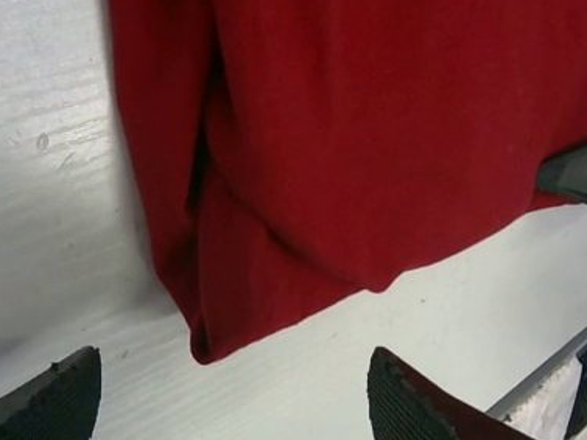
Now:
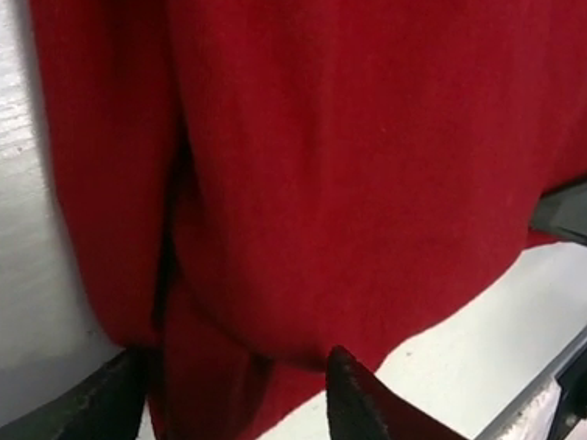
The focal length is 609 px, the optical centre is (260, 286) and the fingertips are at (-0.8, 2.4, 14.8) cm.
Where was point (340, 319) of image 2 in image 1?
[351, 235]
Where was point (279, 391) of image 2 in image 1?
[299, 291]
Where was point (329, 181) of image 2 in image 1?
[339, 105]
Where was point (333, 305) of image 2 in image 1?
[345, 221]
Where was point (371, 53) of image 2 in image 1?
[374, 1]
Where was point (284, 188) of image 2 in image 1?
[297, 107]
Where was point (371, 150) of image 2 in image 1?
[376, 85]
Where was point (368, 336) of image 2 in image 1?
[376, 256]
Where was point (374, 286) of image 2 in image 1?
[382, 210]
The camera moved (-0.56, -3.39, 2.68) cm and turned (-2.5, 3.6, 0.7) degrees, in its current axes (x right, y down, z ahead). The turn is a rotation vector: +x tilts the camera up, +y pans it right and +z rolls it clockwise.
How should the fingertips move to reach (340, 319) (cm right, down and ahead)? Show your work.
In image 1: (351, 235)
Lens distortion: small
Without the rotation = (351, 235) rotated by (2.5, -3.6, -0.7) degrees = (312, 208)
Disparity in y = 208 - 319 = -111 px
Pixels from centre = 208 - 286 = -78 px
Depth = (focal length × move down - pixels from centre × move ahead) / disparity = (609 × (-3.39) - (-78) × 2.68) / (-111) = (-2064.51 - (-209.04)) / (-111) = -1855.47 / (-111) = 16.7 cm
Right of the camera = (x - centre x) × depth / focal length = (340 - 260) × 16.7 / 609 = 2.2 cm
Down from the camera = (y - centre y) × depth / focal length = (319 - 286) × 16.7 / 609 = 0.9 cm
Offset = (right, down, depth) - fingertips = (2.2, 0.9, 16.7) - (-0.8, 2.4, 14.8) = (3.0, -1.5, 1.9) cm
Is that point where the fingertips would close? no
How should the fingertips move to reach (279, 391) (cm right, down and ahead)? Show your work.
In image 1: (299, 291)
Lens distortion: small
Without the rotation = (299, 291) rotated by (2.5, -3.6, -0.7) degrees = (261, 264)
Disparity in y = 264 - 391 = -127 px
Pixels from centre = 264 - 286 = -22 px
Depth = (focal length × move down - pixels from centre × move ahead) / disparity = (609 × (-3.39) - (-22) × 2.68) / (-127) = (-2064.51 - (-58.96)) / (-127) = -2005.55 / (-127) = 15.8 cm
Right of the camera = (x - centre x) × depth / focal length = (279 - 260) × 15.8 / 609 = 0.5 cm
Down from the camera = (y - centre y) × depth / focal length = (391 - 286) × 15.8 / 609 = 2.7 cm
Offset = (right, down, depth) - fingertips = (0.5, 2.7, 15.8) - (-0.8, 2.4, 14.8) = (1.3, 0.3, 1.0) cm
Is that point where the fingertips would close? yes
